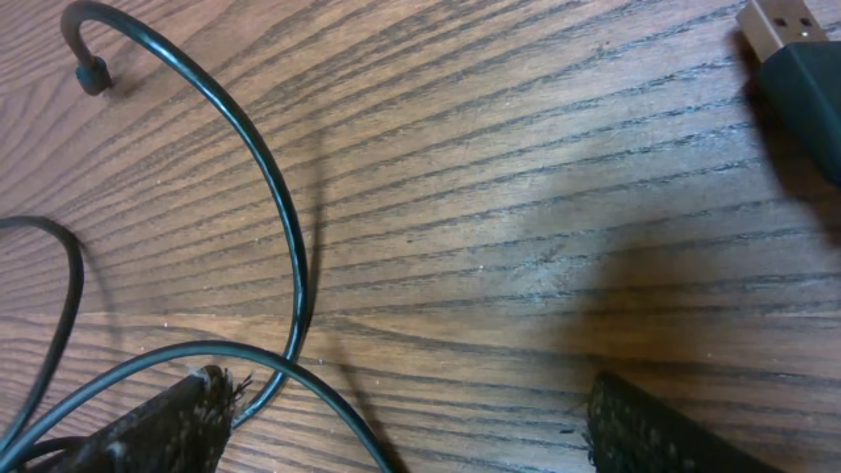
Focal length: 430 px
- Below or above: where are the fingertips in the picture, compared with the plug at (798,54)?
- below
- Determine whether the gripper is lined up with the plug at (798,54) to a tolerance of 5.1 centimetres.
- no
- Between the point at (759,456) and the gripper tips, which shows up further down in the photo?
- the point at (759,456)
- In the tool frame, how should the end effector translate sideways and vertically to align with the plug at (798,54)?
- right: 68 millimetres / up: 69 millimetres
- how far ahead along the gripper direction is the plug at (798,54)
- 11 millimetres
